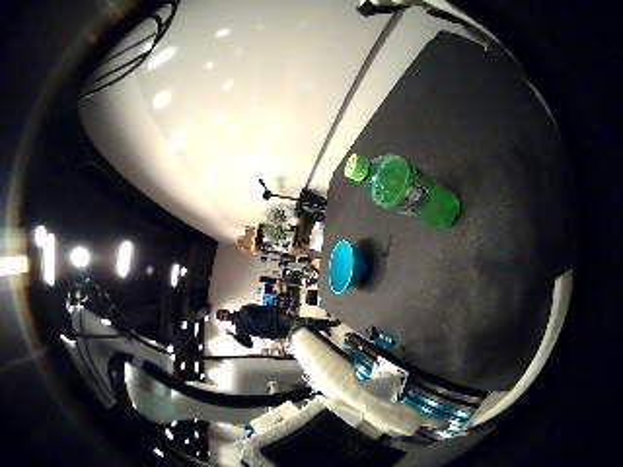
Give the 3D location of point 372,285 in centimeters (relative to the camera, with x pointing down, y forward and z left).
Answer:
(16.0, 39.4, -17.9)

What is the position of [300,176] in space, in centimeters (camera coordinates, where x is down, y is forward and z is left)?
(-44.5, 116.3, 8.4)

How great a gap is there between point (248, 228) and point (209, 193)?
129.3 centimetres

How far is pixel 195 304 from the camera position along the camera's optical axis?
4106 mm

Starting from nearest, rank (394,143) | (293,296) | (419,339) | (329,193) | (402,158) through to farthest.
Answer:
(402,158), (419,339), (394,143), (329,193), (293,296)

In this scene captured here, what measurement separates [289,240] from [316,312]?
2.371m

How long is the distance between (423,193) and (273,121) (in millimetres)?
865

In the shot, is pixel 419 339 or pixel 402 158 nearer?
pixel 402 158

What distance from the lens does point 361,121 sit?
2.070 ft

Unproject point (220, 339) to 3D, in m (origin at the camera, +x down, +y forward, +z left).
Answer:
(4.494, 4.506, 3.695)

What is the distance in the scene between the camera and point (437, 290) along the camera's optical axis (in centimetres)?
20.3

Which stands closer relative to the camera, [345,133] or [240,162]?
[345,133]

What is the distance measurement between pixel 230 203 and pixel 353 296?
195.5 cm

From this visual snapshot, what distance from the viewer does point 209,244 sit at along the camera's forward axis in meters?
4.931

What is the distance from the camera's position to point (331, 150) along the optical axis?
2.850 ft

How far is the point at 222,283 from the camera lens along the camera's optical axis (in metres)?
5.135

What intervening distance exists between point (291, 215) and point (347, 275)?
1.495m

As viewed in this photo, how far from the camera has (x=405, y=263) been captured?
30.0 cm

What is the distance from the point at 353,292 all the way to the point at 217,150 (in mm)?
1307

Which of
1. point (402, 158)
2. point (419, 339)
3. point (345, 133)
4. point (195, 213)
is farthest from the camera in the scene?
point (195, 213)

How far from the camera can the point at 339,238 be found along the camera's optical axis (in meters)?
0.703

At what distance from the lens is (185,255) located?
12.124 feet

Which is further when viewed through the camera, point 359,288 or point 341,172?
point 341,172
